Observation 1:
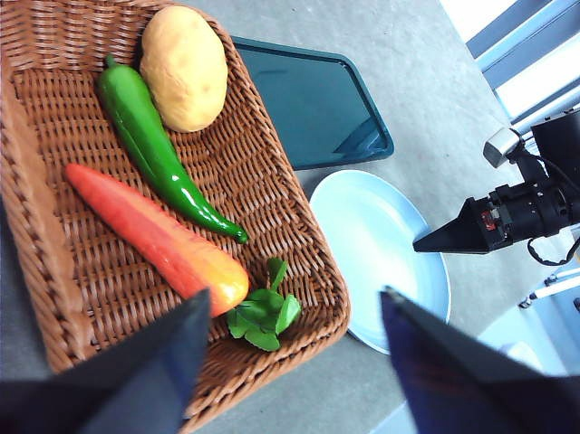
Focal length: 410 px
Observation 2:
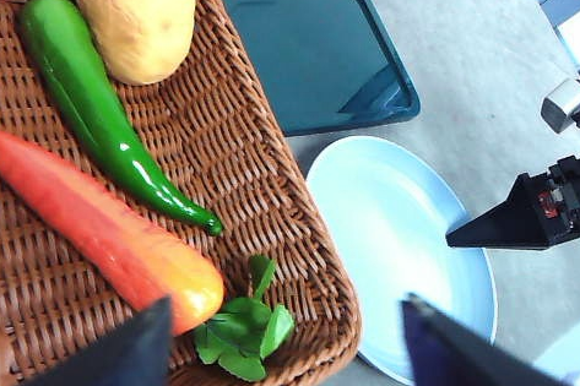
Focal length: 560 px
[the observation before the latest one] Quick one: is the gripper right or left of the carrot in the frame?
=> right
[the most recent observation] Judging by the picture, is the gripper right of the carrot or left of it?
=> right
